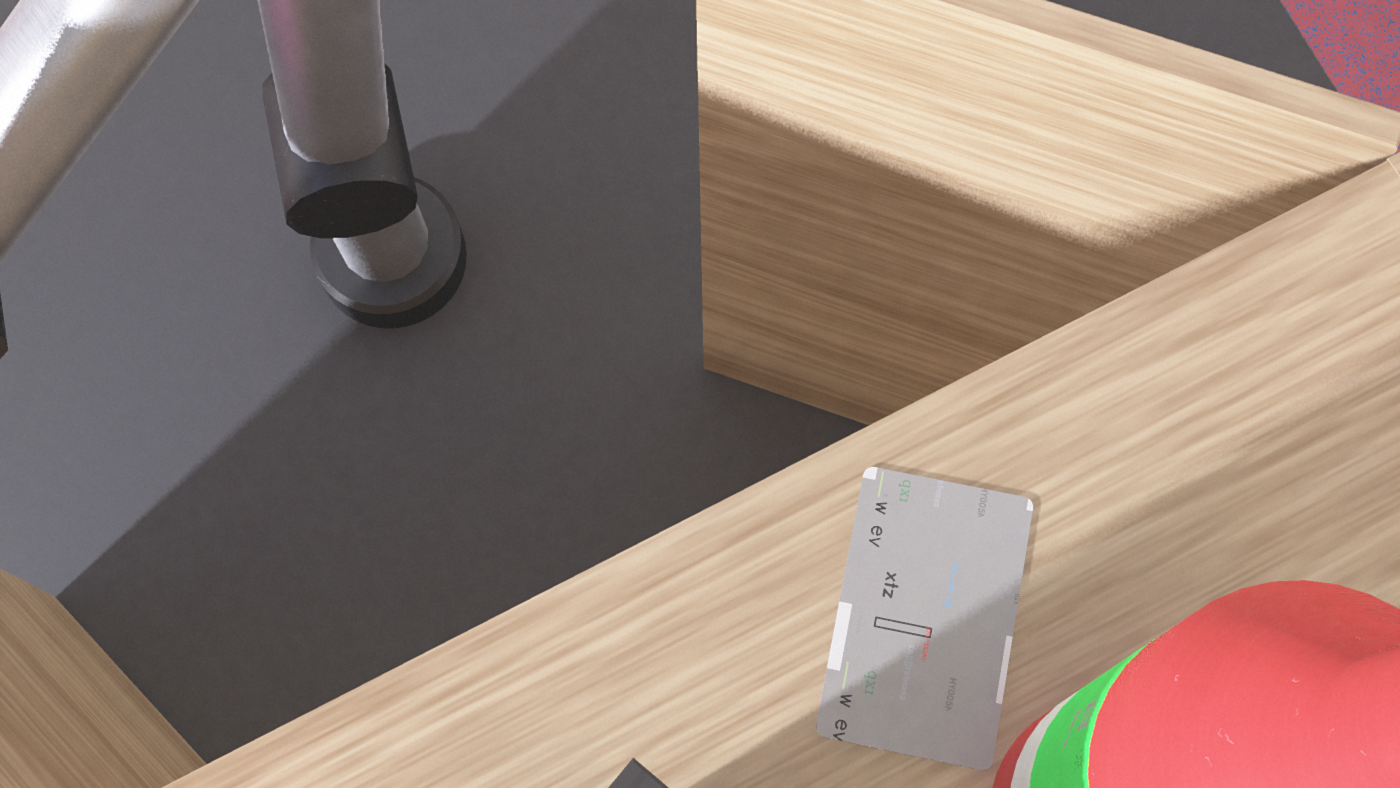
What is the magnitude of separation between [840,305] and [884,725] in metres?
0.407

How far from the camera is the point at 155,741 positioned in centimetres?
96.5

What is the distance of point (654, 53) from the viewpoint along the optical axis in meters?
1.180

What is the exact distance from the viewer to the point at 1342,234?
59.2 cm

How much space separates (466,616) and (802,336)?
26.8cm

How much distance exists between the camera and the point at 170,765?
0.944m

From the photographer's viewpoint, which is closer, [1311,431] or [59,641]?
[1311,431]

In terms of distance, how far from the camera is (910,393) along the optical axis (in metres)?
1.018

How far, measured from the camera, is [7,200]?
73.8cm

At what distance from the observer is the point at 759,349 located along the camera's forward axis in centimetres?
104.1

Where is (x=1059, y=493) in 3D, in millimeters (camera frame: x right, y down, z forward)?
(113, 31, 568)

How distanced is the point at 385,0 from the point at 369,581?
1.276 feet

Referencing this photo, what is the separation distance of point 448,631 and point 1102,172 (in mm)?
537

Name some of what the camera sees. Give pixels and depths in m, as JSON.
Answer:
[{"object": "card", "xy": [926, 618], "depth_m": 0.556}]

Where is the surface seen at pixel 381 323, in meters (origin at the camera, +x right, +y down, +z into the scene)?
(-0.197, -0.043, 1.114)

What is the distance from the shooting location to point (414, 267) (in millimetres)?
1099

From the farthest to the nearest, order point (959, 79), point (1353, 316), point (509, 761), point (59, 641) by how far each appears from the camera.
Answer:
point (59, 641) → point (959, 79) → point (1353, 316) → point (509, 761)

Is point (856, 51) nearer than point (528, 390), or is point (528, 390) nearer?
point (856, 51)
